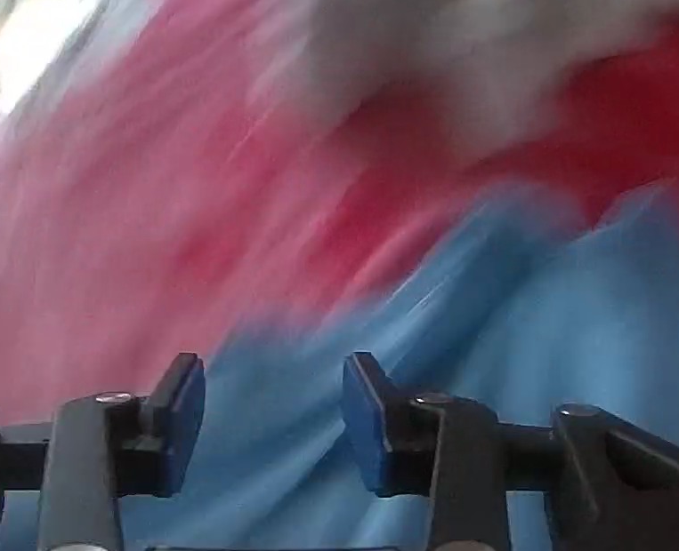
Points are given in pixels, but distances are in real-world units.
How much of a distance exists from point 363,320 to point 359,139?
0.320 ft

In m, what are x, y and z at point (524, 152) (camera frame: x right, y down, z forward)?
(0.072, -0.046, 0.247)

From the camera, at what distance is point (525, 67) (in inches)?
9.12

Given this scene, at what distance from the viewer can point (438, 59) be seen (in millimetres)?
275

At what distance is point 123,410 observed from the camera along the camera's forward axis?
0.099 meters

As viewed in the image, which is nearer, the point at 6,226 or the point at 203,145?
the point at 203,145

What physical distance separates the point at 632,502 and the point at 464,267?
6.06 inches

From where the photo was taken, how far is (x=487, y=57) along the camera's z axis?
0.235 metres

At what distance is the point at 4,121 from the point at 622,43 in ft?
1.650

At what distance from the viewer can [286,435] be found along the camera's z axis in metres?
0.224

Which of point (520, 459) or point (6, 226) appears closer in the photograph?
point (520, 459)

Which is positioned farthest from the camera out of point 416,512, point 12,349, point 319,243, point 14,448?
point 12,349

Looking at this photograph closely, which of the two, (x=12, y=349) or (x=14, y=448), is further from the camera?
(x=12, y=349)

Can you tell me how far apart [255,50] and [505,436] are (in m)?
0.335

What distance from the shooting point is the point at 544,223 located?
22.0cm

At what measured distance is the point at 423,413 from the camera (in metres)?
0.105

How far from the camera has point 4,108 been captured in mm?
543

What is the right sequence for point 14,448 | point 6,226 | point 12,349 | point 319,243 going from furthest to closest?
1. point 6,226
2. point 12,349
3. point 319,243
4. point 14,448

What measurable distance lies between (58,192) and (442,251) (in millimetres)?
283

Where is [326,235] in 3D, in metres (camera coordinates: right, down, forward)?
(-0.006, -0.017, 0.279)

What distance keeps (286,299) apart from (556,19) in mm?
157

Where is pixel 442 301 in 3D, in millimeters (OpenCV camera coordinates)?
(34, 9, 218)

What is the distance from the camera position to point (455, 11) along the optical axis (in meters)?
0.249
